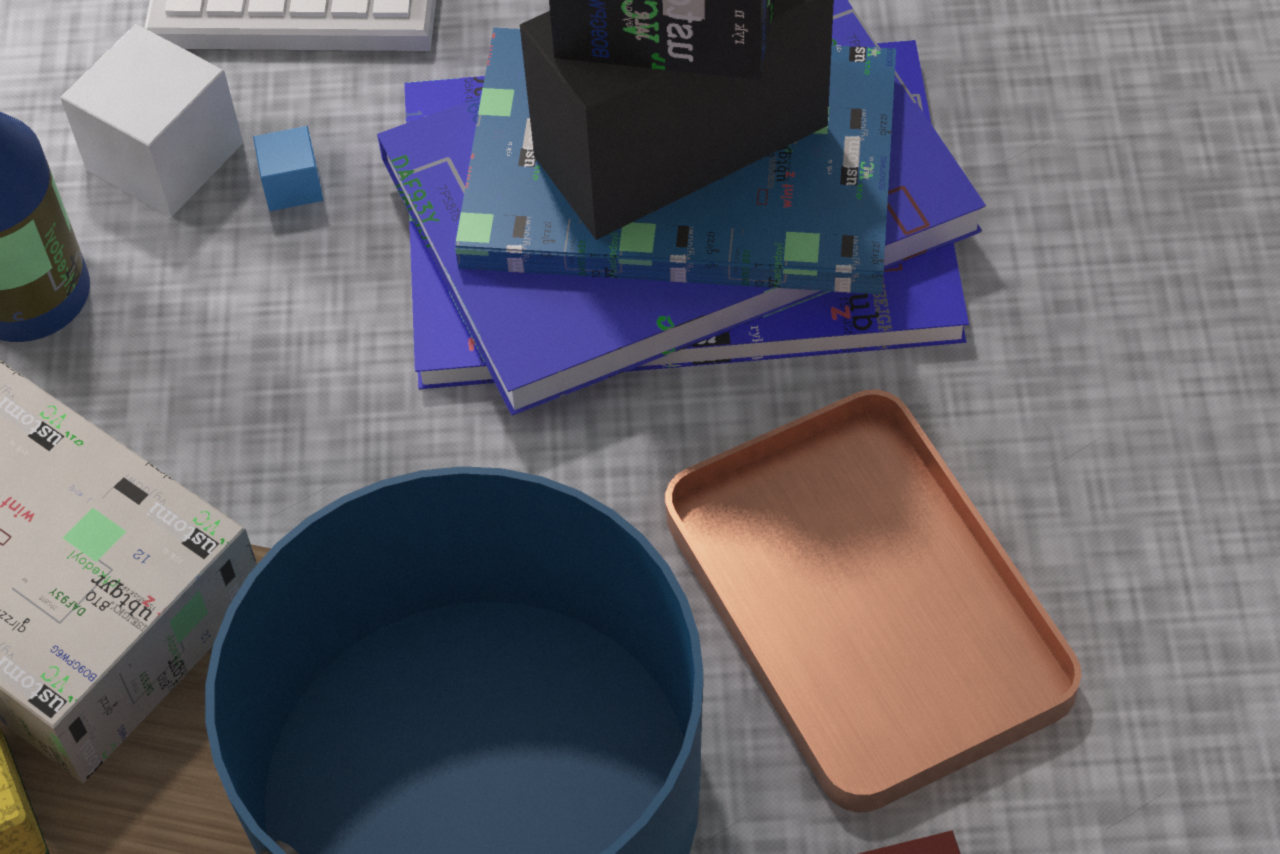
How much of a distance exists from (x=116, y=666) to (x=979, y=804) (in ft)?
1.055

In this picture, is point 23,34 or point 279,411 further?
point 23,34

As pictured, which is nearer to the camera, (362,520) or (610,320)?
(362,520)

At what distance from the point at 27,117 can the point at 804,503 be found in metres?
0.402

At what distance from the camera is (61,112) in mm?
1099

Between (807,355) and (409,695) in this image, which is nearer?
(409,695)

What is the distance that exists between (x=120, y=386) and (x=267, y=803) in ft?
0.680

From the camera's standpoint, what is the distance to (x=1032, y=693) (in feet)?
3.028

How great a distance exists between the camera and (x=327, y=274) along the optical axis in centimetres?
104.5

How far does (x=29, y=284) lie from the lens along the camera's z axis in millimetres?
1002

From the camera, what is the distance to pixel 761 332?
100.4cm

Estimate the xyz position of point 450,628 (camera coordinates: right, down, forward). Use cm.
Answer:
(-7.3, 7.8, 94.4)

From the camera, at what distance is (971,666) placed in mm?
930

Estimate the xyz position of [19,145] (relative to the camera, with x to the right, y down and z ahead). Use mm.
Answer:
(-245, -111, 964)

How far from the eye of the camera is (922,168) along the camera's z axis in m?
1.024

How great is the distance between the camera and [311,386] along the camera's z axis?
1014 mm

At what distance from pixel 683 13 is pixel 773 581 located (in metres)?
0.222
